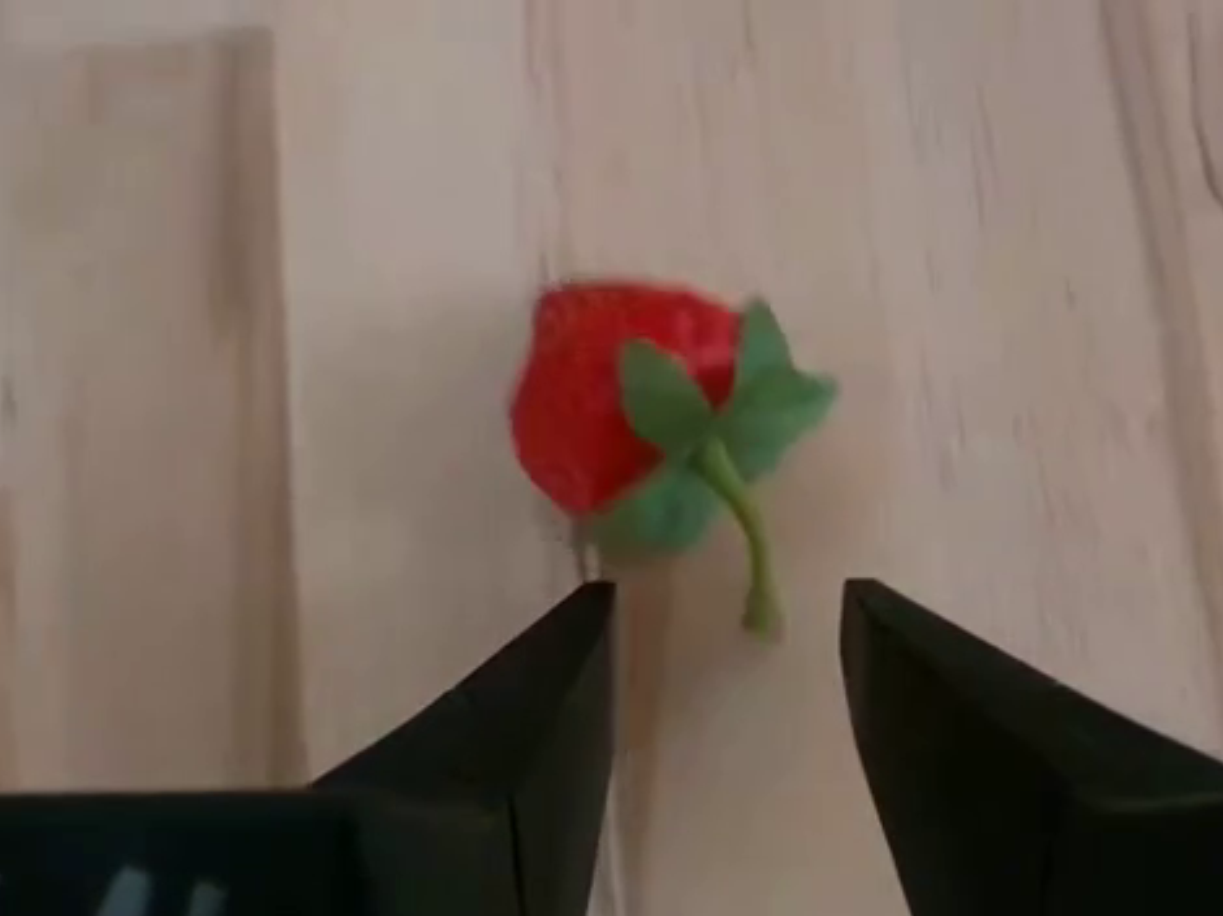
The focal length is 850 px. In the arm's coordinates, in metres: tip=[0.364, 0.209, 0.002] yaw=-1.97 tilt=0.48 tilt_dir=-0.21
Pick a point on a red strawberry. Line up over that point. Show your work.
Red strawberry: pixel (623, 402)
Spot straight below the gripper: (742, 610)
Offset right in the picture ≈ -0.012 m
Offset up in the picture ≈ 0.024 m
Picture right, in the arm's axes = (cos(yaw), sin(yaw)) = (cos(-1.97), sin(-1.97)) = (-0.389, -0.921)
Picture up, in the arm's axes = (-sin(yaw), cos(yaw)) = (0.921, -0.389)
Move = offset right × picture right + offset up × picture up = -0.012 × (-0.389, -0.921) + 0.024 × (0.921, -0.389) = (0.027, 0.002) m
Goal = tip + move = (0.364, 0.209) + (0.027, 0.002) = (0.391, 0.211) m
Distance to move = √(0.027² + 0.002²) = 0.027 m
Lined up already (within 0.02 m)? 0.027 ≥ 0.02, so no
